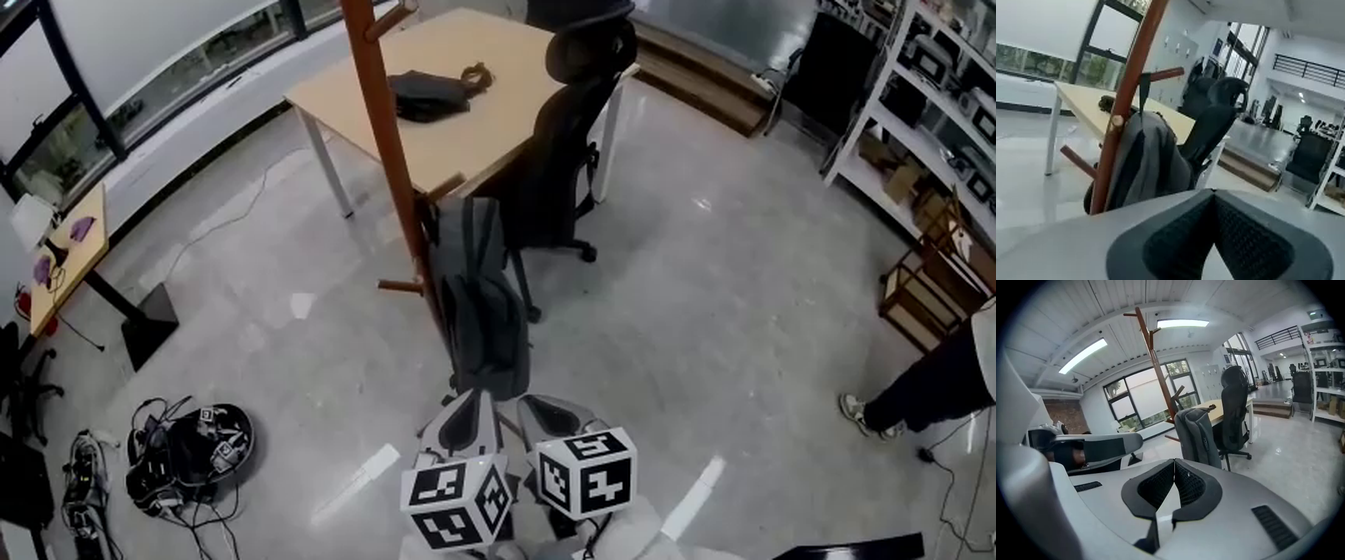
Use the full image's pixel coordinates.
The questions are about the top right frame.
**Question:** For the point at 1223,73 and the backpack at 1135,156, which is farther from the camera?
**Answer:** The point at 1223,73.

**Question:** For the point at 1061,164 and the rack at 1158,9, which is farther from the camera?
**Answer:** The point at 1061,164.

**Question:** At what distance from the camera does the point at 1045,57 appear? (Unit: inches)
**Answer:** 89.8 in.

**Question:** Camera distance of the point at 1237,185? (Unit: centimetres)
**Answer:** 221.7 cm.

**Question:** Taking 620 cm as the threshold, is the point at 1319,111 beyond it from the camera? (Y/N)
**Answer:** N.

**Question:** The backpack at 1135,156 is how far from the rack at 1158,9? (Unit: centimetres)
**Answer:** 24.1 cm.

